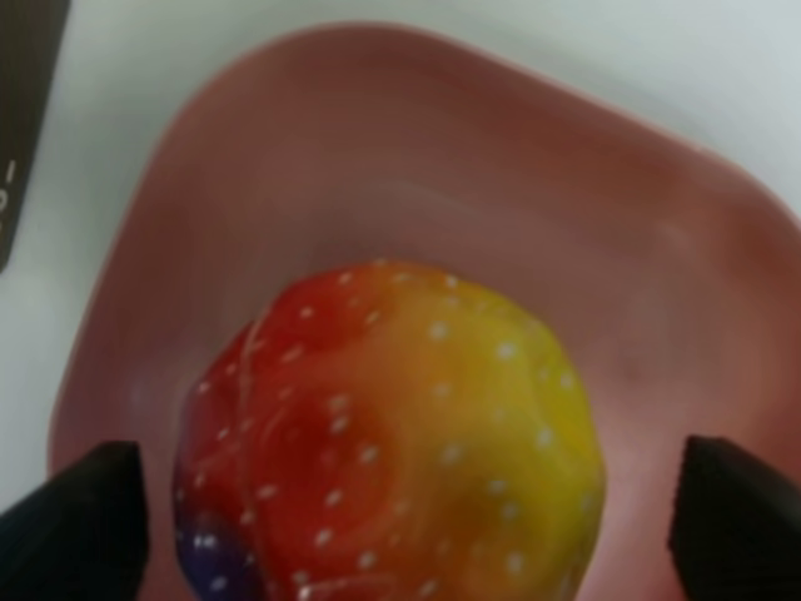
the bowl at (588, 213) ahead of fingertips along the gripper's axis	3.2 centimeters
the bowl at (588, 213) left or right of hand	right
